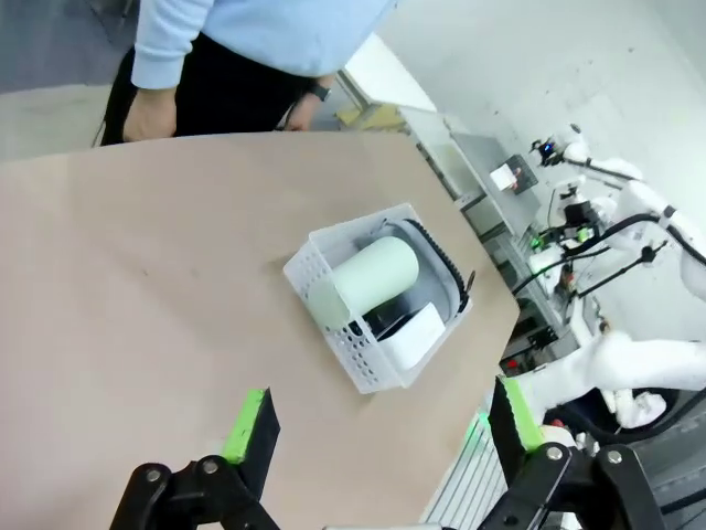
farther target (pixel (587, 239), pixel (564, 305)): Pixel (564, 305).
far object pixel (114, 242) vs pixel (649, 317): Pixel (649, 317).
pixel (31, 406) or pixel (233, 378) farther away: Pixel (233, 378).
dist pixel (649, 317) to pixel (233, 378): 331.8cm.
